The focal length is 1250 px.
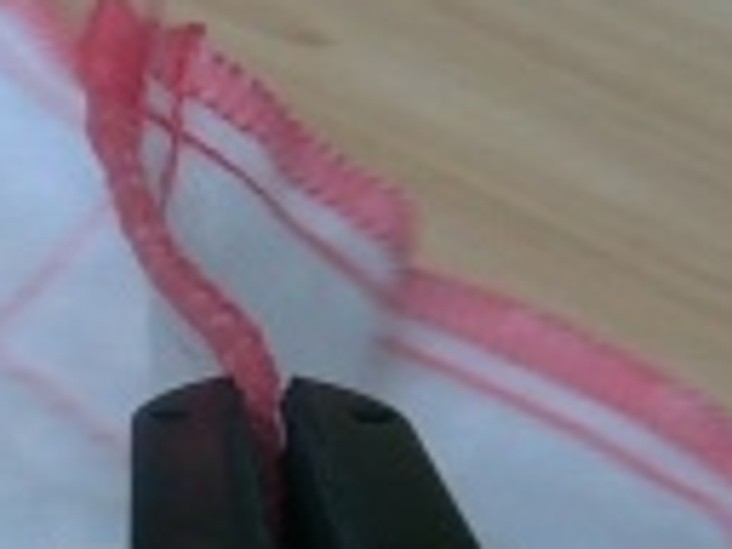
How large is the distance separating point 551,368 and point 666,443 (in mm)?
17

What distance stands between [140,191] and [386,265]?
0.117 ft

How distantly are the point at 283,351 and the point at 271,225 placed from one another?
0.020 meters

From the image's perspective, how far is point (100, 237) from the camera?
169 millimetres

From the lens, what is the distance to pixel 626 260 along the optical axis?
0.184 m

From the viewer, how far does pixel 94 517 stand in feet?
0.472

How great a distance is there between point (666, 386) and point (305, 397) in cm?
8.1

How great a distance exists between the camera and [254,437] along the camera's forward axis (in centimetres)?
10.4

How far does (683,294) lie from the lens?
18.2 cm

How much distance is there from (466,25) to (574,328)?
0.188ft

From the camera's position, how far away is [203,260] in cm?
17.1

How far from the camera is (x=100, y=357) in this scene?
6.31 inches

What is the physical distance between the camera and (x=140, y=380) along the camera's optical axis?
160mm

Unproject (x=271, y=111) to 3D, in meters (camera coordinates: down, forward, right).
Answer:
(-0.024, 0.191, -0.015)

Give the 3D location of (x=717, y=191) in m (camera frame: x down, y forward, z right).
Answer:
(-0.011, 0.194, 0.049)

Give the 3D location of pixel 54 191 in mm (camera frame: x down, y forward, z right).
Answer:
(-12, 172, -43)

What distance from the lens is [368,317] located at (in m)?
0.171
